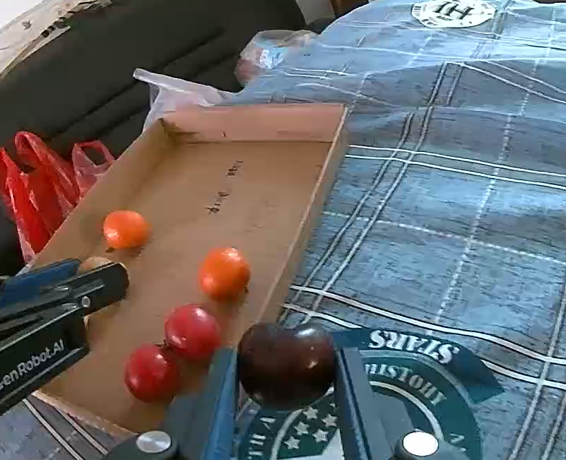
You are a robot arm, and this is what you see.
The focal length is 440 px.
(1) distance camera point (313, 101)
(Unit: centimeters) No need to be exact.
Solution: Approximately 42 centimeters
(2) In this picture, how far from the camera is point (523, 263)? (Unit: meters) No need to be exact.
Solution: Approximately 0.24 meters
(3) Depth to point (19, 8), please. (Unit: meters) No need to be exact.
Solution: Approximately 1.04 meters
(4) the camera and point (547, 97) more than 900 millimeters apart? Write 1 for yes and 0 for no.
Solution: 0
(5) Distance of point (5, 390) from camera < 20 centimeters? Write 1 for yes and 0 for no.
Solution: 1
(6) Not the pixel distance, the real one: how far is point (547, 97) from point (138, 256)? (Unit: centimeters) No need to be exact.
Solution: Approximately 40 centimeters
